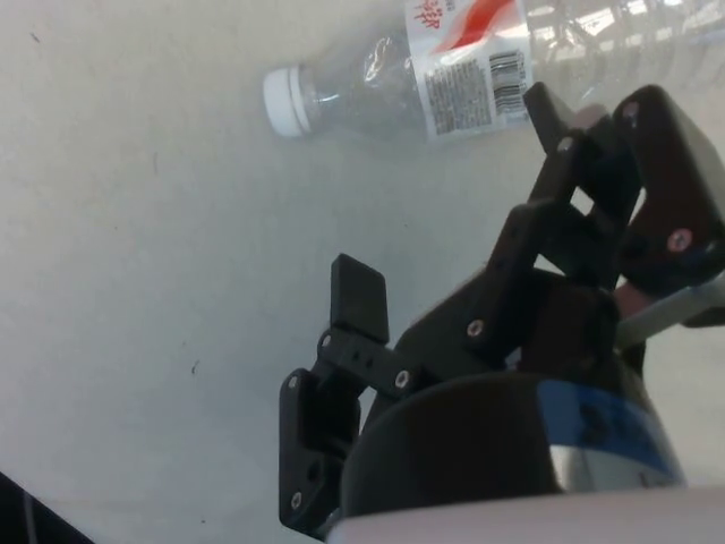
Question: Give me the depth of pixel (x=121, y=262). Answer in a sentence.
Answer: That's 44.0 cm.

Question: Pixel (x=118, y=400) and pixel (x=152, y=292): which of them is farther from the lens? Answer in a sentence.
Answer: Pixel (x=118, y=400) is deeper.

Question: What depth does the camera see pixel (x=412, y=57) at? Tell me briefly.
Answer: Around 29.0 cm.

